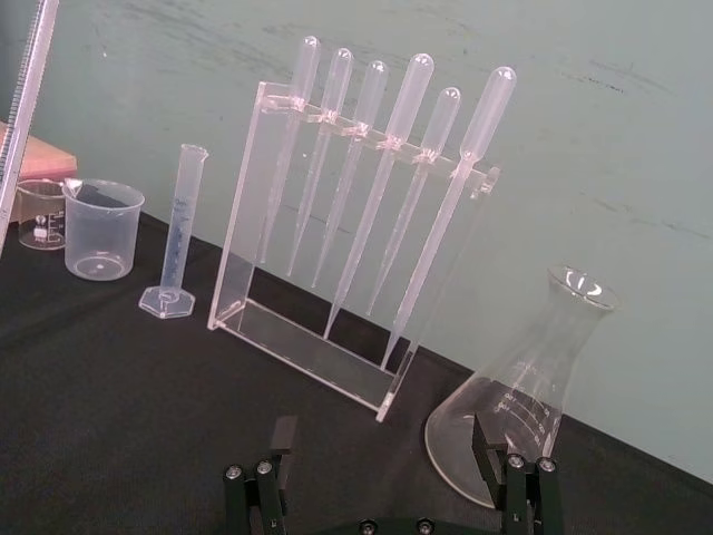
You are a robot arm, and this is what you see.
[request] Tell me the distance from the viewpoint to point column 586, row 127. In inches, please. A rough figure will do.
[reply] I'd estimate 21 in.
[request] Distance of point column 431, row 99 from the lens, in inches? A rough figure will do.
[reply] It's roughly 23 in from the lens.
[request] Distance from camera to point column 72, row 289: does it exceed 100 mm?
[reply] yes
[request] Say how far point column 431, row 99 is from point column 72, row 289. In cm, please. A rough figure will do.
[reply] The distance is about 47 cm.
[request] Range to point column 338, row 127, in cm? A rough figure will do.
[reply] It's 27 cm away.
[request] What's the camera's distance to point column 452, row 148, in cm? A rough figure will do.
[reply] Depth: 60 cm.
